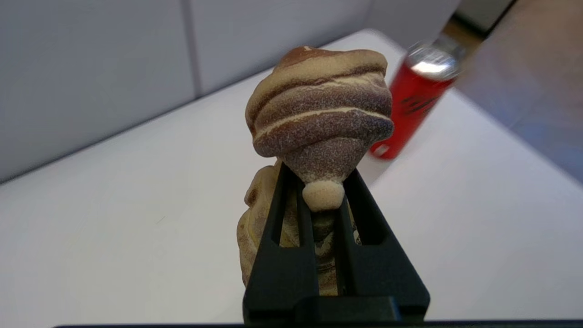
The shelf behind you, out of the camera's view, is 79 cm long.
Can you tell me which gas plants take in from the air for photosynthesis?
Carbon dioxide
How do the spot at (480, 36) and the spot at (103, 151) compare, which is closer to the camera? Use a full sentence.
Weighing the spot at (480, 36) against the spot at (103, 151) for camera distance, the nearer is the spot at (103, 151).
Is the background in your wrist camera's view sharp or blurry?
Blurry
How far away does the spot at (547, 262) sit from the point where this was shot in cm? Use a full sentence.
In camera coordinates, the spot at (547, 262) has a depth of 36.3 centimetres.
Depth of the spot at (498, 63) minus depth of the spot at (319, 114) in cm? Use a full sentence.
Compared with the spot at (319, 114), the spot at (498, 63) is farther from the lens by 169.0 centimetres.
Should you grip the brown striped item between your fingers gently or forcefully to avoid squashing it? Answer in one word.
Gently
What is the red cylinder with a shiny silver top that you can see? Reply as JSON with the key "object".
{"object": "can"}
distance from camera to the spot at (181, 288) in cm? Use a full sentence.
Seen from the camera, the spot at (181, 288) lies at a depth of 28.5 centimetres.
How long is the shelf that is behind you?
79 cm
